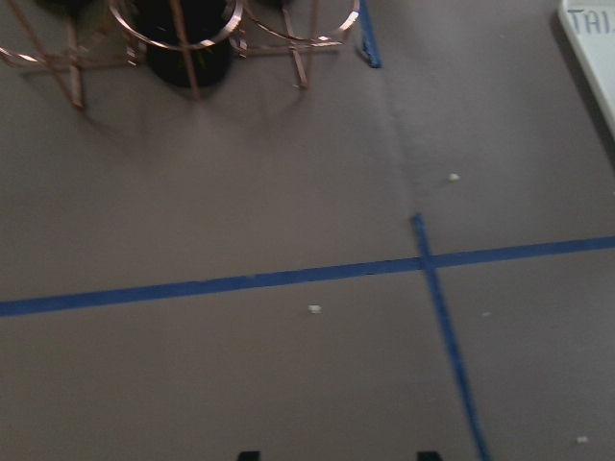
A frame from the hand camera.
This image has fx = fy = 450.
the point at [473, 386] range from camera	31.5cm
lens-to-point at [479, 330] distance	32.9cm
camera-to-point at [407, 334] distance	32.2cm
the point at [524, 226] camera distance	36.4cm
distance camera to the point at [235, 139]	36.0cm
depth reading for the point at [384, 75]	40.0cm
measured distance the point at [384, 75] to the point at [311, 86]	6.8cm
